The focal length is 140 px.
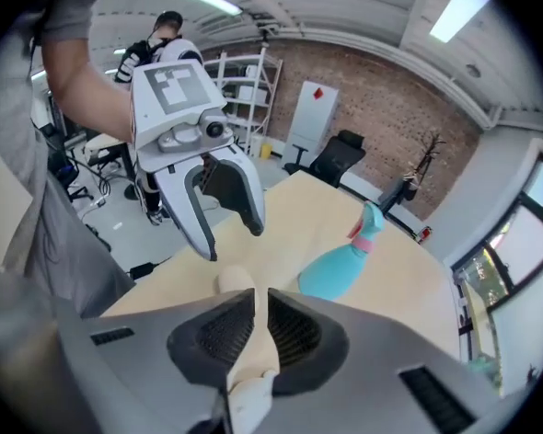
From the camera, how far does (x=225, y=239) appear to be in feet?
0.991

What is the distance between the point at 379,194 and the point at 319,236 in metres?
2.855

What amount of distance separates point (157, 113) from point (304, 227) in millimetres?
384

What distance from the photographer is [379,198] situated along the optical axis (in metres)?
2.153

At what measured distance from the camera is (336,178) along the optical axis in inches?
56.87

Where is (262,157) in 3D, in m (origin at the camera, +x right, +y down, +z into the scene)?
(-0.172, -1.234, 2.760)

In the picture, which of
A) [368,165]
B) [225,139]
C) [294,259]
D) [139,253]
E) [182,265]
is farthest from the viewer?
[368,165]

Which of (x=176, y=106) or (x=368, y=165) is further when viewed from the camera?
(x=368, y=165)

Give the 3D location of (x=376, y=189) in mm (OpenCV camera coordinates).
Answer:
(2054, -536, 2358)

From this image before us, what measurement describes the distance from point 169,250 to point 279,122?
3.050 m

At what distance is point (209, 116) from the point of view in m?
0.108

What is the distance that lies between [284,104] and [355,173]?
1.980 meters

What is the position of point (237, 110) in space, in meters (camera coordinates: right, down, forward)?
(-0.774, -2.580, 2.844)

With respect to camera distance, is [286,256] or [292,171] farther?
[292,171]

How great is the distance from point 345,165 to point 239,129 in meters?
2.511

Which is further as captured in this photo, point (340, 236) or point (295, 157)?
point (295, 157)

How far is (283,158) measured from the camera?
2.453m

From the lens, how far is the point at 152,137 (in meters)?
0.091

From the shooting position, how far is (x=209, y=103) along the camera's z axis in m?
0.108

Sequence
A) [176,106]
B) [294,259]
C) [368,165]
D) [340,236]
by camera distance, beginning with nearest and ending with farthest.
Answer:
1. [176,106]
2. [294,259]
3. [340,236]
4. [368,165]

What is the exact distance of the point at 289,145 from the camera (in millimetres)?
2277

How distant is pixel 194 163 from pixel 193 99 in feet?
0.211

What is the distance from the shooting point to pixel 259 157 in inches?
108.78
